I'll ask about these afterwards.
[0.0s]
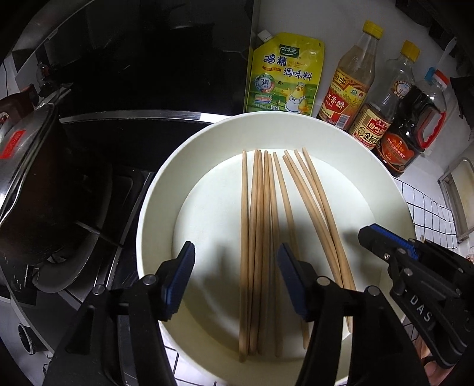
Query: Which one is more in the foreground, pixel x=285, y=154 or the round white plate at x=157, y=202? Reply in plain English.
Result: Looks like the round white plate at x=157, y=202.
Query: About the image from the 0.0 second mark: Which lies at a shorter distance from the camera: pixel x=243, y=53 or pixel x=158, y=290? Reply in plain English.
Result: That's pixel x=158, y=290.
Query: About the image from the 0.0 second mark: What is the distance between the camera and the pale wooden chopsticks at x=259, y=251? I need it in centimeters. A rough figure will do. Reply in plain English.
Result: Estimated at 17 cm.
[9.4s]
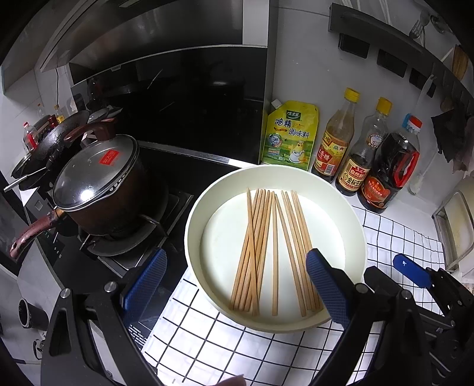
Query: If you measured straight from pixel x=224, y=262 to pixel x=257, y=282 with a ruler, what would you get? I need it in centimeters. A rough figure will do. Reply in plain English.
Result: Looks like 6 cm.
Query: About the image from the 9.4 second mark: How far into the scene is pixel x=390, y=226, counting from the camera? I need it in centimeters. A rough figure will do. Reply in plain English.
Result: About 32 cm from the camera.
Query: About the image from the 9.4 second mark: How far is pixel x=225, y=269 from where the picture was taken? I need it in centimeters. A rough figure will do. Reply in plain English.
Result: Estimated at 27 cm.
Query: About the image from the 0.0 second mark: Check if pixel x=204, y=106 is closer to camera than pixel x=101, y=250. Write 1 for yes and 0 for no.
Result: 0
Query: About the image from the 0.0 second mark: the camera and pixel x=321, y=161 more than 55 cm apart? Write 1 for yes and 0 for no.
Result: 0
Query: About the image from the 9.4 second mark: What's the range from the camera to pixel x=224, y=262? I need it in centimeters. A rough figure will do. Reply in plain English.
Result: Depth: 28 cm.
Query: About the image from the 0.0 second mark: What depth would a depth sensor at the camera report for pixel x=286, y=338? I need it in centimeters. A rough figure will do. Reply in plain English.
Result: I'd estimate 13 cm.
